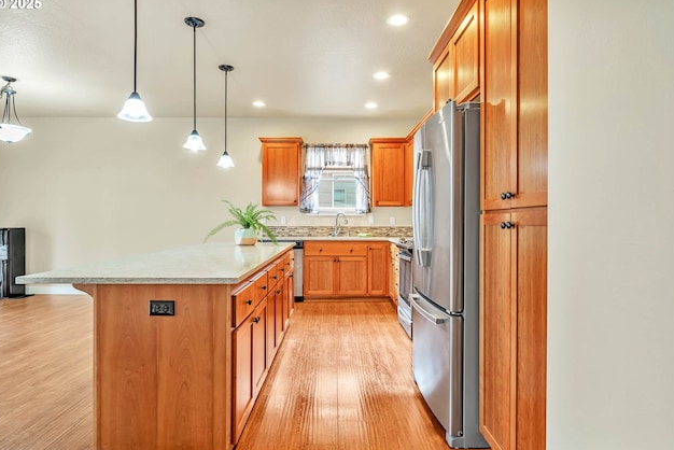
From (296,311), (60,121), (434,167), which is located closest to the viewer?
(434,167)

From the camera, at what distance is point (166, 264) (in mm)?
2012

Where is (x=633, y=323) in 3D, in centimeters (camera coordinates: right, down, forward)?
(61, 20, 76)

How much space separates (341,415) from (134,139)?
5.30 m

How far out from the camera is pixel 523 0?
4.55 feet

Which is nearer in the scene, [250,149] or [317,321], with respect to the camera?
[317,321]

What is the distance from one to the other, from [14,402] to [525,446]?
278 cm

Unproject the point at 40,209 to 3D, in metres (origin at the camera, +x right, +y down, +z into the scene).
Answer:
(-4.48, -0.24, 5.64)

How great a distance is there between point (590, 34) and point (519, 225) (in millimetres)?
683

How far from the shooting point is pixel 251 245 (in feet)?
11.5

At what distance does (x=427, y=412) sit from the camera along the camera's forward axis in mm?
2162

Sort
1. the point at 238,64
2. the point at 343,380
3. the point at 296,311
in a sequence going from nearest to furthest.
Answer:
the point at 343,380 → the point at 238,64 → the point at 296,311

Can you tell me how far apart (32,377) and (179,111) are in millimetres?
3856

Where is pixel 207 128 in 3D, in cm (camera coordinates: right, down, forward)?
(-199, -148, 571)

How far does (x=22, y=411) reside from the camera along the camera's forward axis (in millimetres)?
2136

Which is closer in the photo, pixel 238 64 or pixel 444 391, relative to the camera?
pixel 444 391

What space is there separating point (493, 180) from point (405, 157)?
12.8 feet

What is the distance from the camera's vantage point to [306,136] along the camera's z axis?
5732 mm

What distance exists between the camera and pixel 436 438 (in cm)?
190

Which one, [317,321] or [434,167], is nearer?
[434,167]

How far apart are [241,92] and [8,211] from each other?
4.21 metres

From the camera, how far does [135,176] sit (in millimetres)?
5690

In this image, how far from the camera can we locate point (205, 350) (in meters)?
1.64
